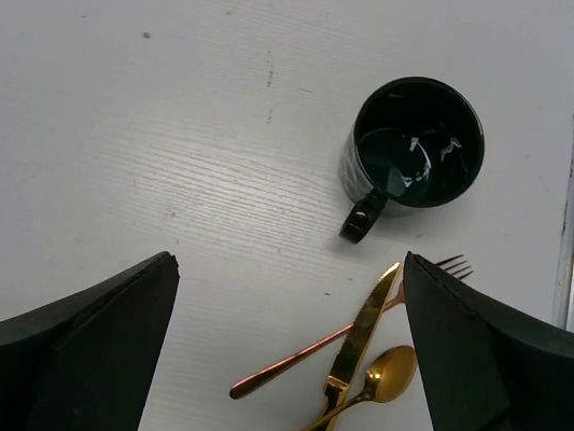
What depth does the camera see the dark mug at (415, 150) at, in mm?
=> 352 mm
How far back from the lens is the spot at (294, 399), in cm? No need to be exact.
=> 33 cm
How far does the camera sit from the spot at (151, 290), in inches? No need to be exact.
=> 5 in
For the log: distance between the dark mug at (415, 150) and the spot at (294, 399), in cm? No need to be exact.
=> 23 cm
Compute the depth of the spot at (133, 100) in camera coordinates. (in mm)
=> 352 mm
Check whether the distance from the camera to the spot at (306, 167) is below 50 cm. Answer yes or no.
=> Yes
